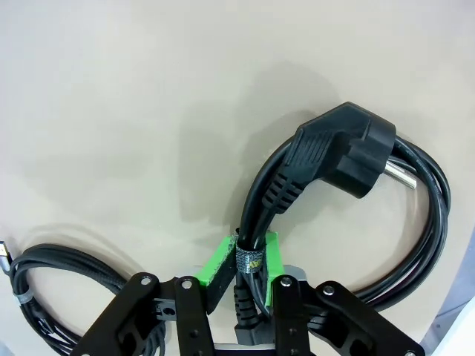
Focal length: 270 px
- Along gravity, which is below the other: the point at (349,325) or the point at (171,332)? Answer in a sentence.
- Of the point at (349,325) and the point at (171,332), the point at (171,332) is lower.
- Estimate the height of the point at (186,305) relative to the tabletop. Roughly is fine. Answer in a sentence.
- The point at (186,305) is 6 cm above the tabletop.
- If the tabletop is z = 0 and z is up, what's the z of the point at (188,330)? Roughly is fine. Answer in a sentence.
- Measured up from the tabletop, the point at (188,330) is at 8 cm.
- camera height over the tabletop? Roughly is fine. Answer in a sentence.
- The camera is 13 cm above the tabletop.
